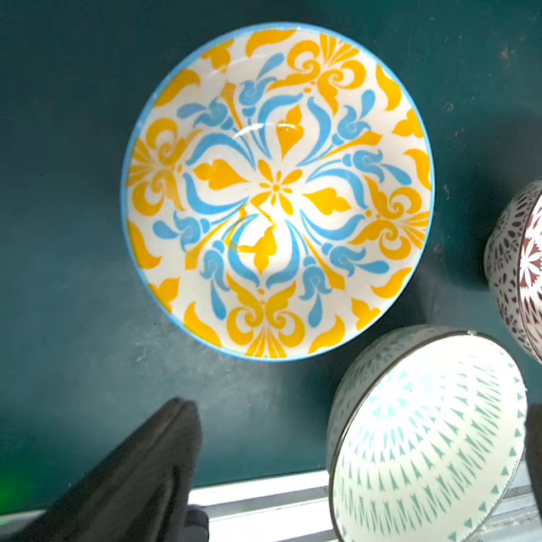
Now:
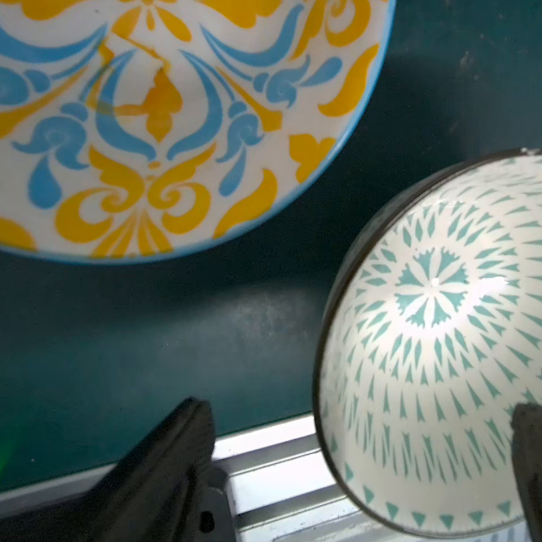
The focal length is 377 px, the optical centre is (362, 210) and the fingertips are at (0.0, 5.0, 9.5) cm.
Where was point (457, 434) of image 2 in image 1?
[391, 502]
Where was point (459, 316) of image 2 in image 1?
[403, 416]
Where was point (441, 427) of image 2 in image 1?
[381, 496]
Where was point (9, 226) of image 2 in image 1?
[209, 330]
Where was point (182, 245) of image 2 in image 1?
[291, 354]
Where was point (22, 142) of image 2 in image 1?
[201, 270]
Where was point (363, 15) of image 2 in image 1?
[405, 249]
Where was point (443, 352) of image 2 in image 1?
[388, 441]
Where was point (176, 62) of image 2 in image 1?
[280, 225]
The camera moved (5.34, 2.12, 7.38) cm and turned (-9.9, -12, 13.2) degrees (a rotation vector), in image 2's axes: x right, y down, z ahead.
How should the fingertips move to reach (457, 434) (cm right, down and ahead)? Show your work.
Same point in image 1: (391, 502)
Lens distortion: small, but non-square pixels can throw off triangulation
Depth by eye ≈ 14.3 cm
Right of the camera ≈ 3.6 cm
Down from the camera ≈ 8.0 cm
From the fingertips = (right, down, depth) - fingertips = (3.6, 8.0, 14.3) - (0.0, 5.0, 9.5) = (3.6, 3.0, 4.8) cm
If I closed now, would that point be between the fingertips? no
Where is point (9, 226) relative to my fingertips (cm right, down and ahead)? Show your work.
Same point in image 1: (209, 330)
Lens distortion: small
Without the rotation = (209, 330) rotated by (9.9, 12, -13.2) degrees = (320, 277)
Shift in x = 320 - 9 = 311 px
Pixels from centre = 320 - 362 = -42 px
Depth = (focal length * move right - pixels from centre * move ahead) / shift = (377 * 5.34 - (-42) * 7.38) / 311 = (2013.18 - (-309.96)) / 311 = 2323.14 / 311 = 7.5 cm
Right of the camera = (x - centre x) * depth / focal length = (9 - 362) * 7.5 / 377 = -7.0 cm
Down from the camera = (y - centre y) * depth / focal length = (226 - 210) * 7.5 / 377 = 0.3 cm
From the fingertips = (right, down, depth) - fingertips = (-7.0, 0.3, 7.5) - (0.0, 5.0, 9.5) = (-7.0, -4.7, -2.0) cm
If I closed now, would that point be between the fingertips? no
